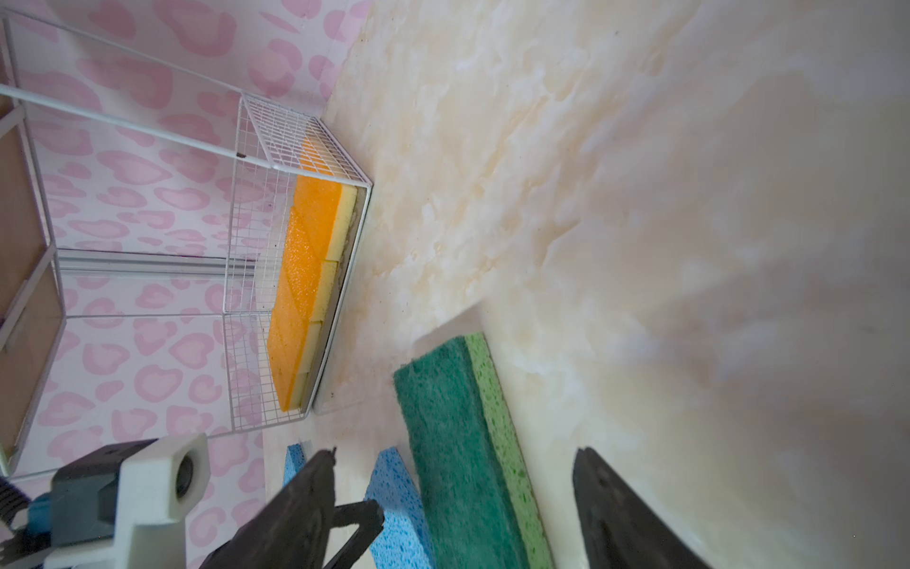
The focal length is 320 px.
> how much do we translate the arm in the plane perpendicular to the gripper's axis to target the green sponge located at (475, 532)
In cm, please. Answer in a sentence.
To point right at the green sponge located at (475, 532), I need to shift 1.3 cm right and 8.2 cm down.
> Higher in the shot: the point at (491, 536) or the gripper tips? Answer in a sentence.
The gripper tips are higher in the shot.
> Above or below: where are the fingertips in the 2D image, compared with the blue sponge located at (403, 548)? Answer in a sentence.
The fingertips appear above the blue sponge located at (403, 548) in the 2D image.
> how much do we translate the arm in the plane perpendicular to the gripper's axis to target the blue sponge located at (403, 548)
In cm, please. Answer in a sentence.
To point right at the blue sponge located at (403, 548), I need to shift 3.2 cm left and 15.9 cm down.
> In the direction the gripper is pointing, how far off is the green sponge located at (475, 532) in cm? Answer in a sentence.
The remaining forward travel before the fingers are even with the green sponge located at (475, 532) is 2.6 cm.
